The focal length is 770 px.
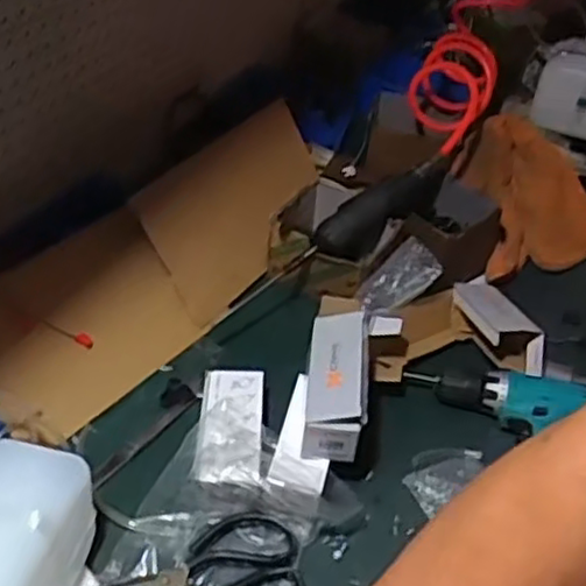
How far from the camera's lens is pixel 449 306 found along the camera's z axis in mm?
957

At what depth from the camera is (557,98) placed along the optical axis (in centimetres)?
112.5

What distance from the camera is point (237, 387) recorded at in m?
0.82

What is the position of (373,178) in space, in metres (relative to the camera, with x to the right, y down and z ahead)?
(0.124, -0.176, 1.181)

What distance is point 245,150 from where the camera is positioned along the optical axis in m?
0.94

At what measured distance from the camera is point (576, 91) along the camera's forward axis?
1112 millimetres

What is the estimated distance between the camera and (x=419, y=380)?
88.5 cm

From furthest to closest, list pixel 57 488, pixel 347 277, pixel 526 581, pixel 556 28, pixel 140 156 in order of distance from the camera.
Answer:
pixel 556 28
pixel 140 156
pixel 347 277
pixel 57 488
pixel 526 581

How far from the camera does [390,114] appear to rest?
1.12m

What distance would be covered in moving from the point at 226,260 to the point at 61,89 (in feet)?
0.93

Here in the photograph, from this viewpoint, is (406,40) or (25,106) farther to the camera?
(406,40)

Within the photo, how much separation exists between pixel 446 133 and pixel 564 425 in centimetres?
80.3

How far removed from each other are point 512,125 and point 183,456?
0.71 meters

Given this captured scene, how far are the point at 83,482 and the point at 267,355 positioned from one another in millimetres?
302

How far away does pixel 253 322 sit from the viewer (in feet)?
3.04

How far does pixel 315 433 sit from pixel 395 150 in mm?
545

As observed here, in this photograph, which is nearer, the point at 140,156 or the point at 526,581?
the point at 526,581

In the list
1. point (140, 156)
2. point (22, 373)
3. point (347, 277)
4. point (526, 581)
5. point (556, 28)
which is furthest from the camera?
point (556, 28)

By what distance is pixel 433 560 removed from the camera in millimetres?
406

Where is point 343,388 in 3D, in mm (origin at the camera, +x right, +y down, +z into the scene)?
(47, 89, 741)

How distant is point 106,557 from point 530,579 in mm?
464

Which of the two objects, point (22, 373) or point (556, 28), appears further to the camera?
point (556, 28)

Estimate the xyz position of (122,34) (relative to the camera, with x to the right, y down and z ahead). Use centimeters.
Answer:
(-21.0, -31.9, 93.1)
